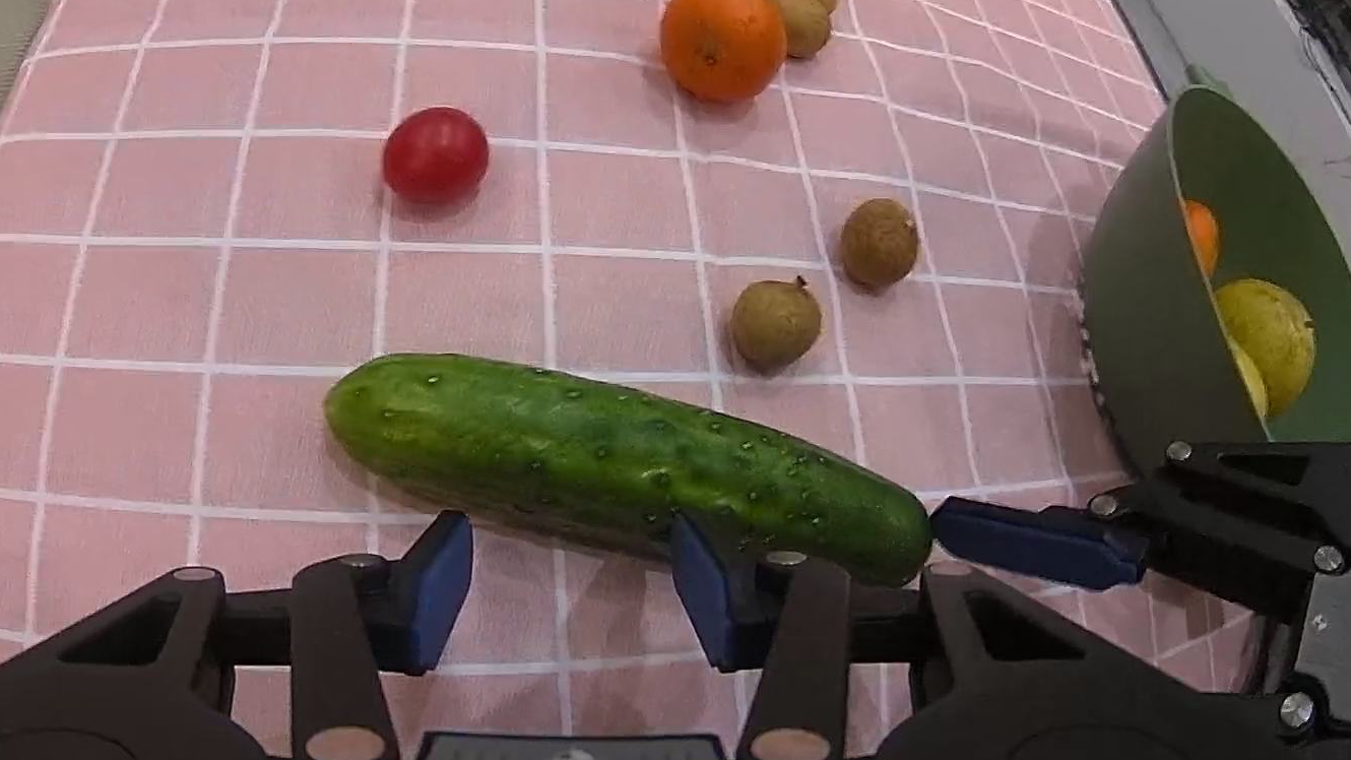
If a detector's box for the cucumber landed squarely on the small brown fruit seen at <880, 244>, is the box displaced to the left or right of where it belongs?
Right
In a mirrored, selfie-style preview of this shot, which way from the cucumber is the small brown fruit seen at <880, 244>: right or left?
Left
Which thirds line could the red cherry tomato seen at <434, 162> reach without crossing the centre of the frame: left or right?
Left
